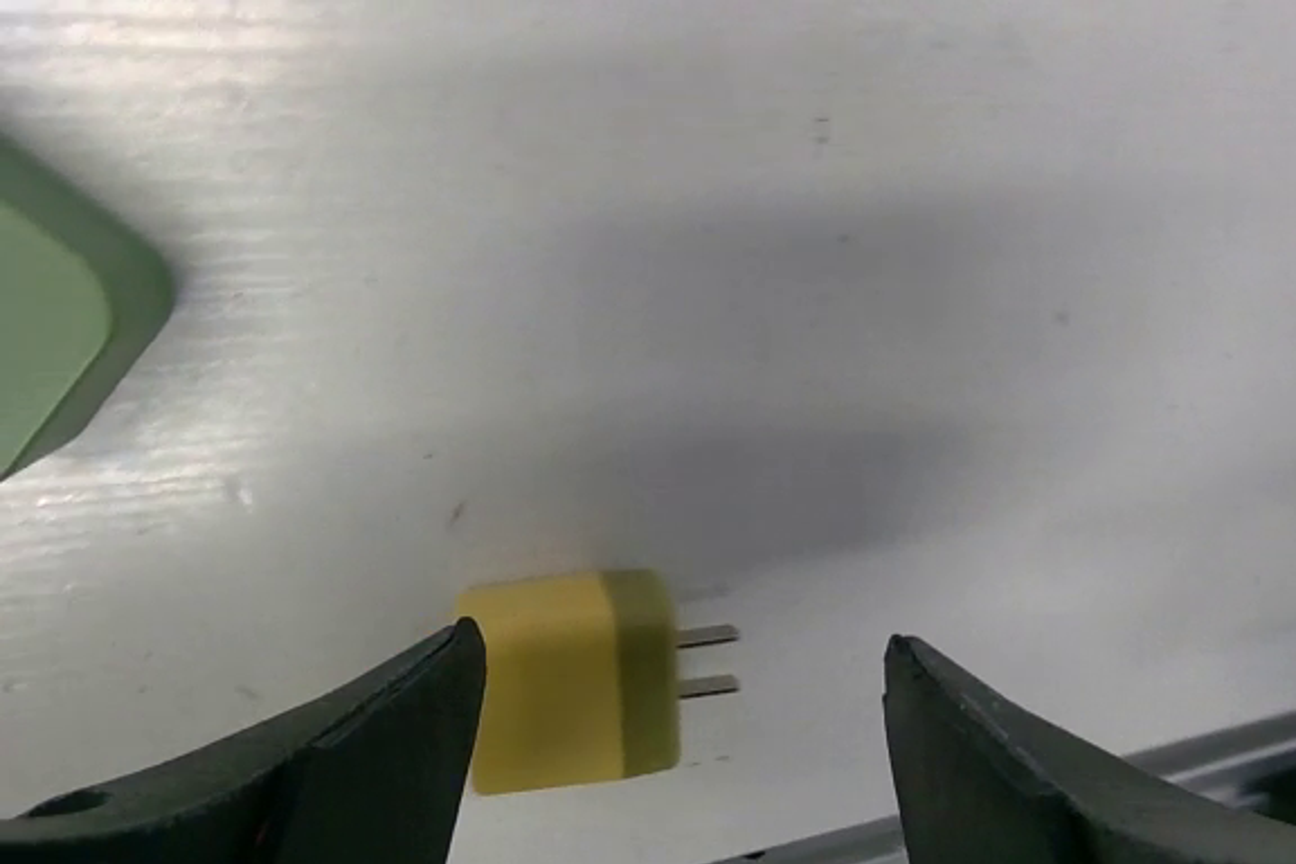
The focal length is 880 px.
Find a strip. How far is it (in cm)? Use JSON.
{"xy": [57, 316], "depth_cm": 12.7}
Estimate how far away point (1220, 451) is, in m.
0.24
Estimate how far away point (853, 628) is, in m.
0.22
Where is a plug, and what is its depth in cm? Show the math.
Pixel: (570, 678)
Edge pixels: (589, 572), (612, 778)
Apparent size = √((612 − 589)² + (778 − 572)²) = 207 px
Real size ≈ 4.4 cm
Distance from the camera = focal length × real size ÷ apparent size = 880 × 4.4 ÷ 207 = 18.7 cm
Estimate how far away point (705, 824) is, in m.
0.23
